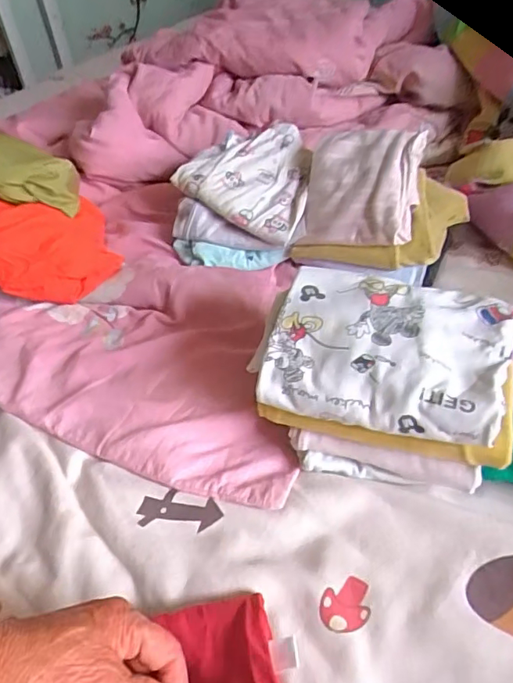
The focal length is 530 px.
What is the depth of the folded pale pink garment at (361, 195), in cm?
63.4
